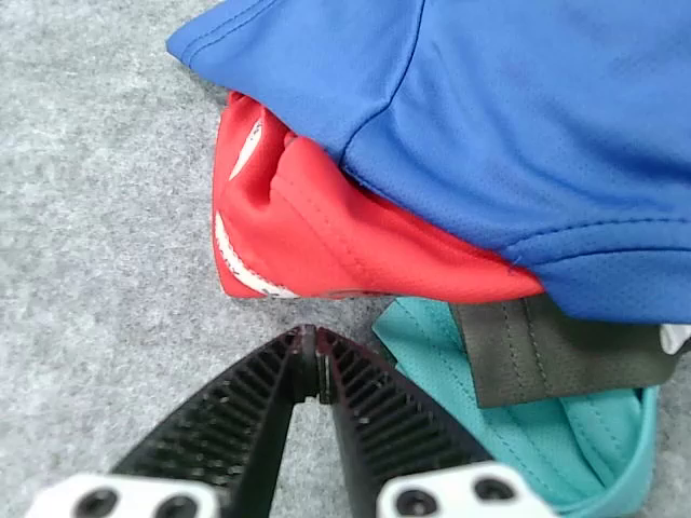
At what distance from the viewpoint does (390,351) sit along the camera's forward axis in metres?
0.143

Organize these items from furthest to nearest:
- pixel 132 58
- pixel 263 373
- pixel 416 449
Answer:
pixel 132 58, pixel 263 373, pixel 416 449

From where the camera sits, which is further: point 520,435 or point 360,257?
point 520,435

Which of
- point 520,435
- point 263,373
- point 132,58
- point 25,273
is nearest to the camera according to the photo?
point 263,373

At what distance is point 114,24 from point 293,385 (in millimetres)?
169

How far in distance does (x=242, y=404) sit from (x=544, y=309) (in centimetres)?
8.0

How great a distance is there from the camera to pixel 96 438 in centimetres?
14.7

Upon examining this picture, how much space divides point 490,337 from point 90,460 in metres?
0.120

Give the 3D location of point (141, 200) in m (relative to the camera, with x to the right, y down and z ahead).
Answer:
(-0.067, -0.019, 0.173)

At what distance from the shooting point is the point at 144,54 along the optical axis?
0.194m

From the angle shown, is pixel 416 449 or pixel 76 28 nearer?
pixel 416 449

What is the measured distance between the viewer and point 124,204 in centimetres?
17.2

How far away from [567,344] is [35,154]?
18.6 cm

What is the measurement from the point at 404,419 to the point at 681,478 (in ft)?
0.354

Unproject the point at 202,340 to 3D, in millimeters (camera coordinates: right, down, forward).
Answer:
(-42, 27, 156)

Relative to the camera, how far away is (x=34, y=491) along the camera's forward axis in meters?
0.142

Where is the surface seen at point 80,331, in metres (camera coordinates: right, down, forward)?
(-0.081, 0.025, 0.158)

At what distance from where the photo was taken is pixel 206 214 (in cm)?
17.0

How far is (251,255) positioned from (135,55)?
0.113 m

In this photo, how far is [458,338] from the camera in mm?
140

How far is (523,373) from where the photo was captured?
0.127 m

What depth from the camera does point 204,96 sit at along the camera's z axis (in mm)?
187

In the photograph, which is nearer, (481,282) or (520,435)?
(481,282)
